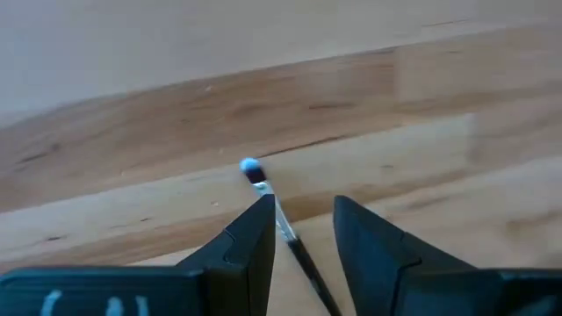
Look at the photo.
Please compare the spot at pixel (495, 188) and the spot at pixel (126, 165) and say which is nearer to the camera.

spot at pixel (126, 165)

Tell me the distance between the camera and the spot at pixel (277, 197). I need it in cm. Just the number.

15.8

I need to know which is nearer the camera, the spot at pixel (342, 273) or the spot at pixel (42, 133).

spot at pixel (42, 133)

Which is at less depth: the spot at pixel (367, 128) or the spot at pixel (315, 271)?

spot at pixel (367, 128)

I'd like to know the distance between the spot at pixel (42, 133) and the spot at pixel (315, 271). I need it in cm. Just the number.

16.1

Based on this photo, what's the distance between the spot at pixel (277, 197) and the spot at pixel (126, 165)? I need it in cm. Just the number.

7.8

